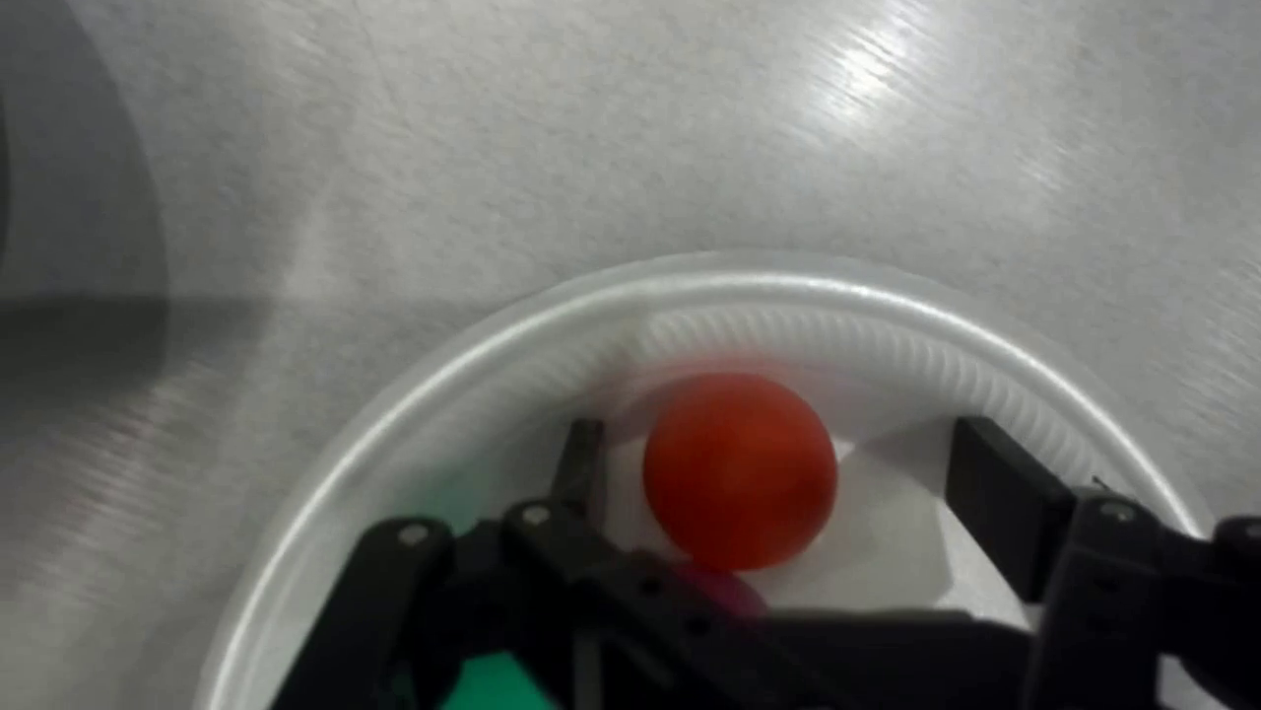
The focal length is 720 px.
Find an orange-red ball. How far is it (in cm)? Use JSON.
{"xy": [740, 471], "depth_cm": 14.8}
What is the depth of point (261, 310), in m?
0.157
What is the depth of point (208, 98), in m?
0.148
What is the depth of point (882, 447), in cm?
17.3
